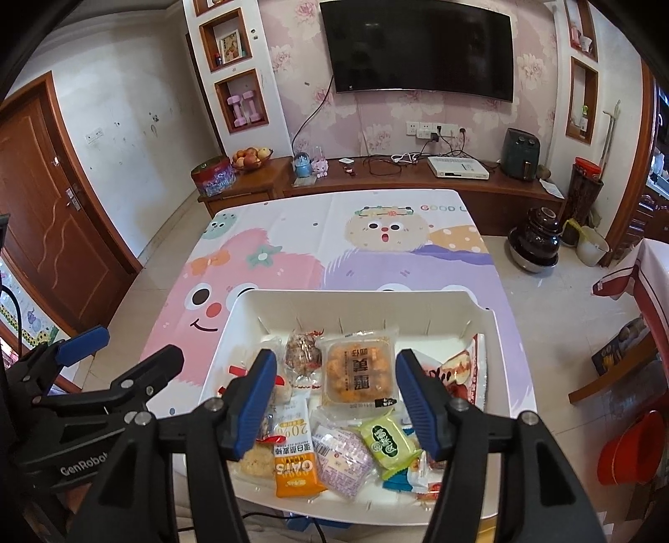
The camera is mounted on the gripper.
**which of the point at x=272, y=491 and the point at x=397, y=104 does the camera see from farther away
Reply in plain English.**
The point at x=397, y=104 is further.

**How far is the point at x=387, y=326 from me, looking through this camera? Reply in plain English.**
The depth is 0.33 meters.

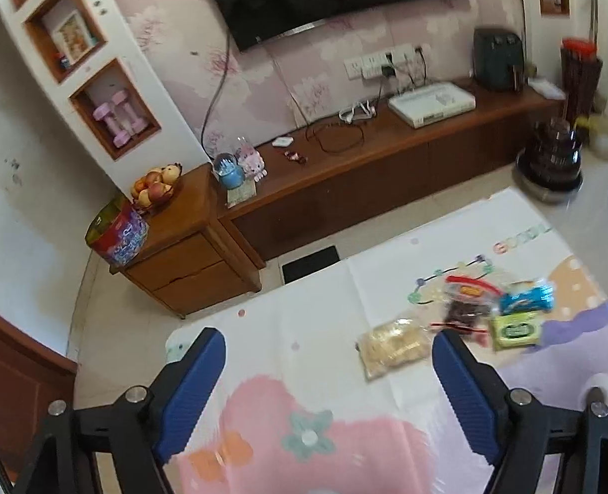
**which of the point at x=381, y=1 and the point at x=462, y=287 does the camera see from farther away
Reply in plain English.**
The point at x=381, y=1 is further.

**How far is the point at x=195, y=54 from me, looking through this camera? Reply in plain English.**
The depth is 1.03 meters.

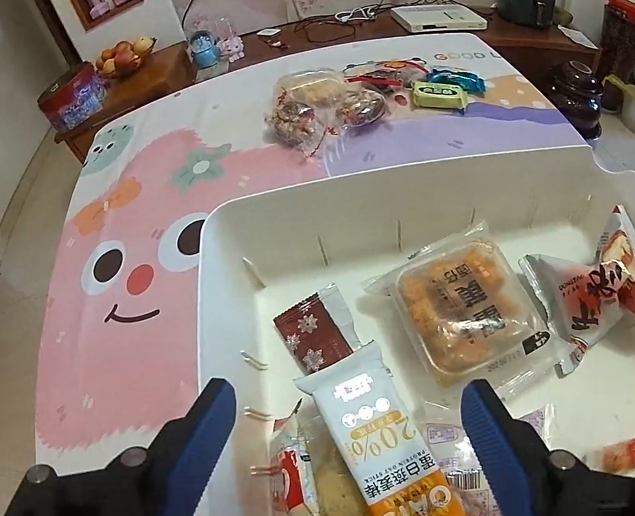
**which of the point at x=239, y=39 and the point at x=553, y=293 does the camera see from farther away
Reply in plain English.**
The point at x=239, y=39 is further.

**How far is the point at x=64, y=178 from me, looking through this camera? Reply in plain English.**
The depth is 1.74 meters.

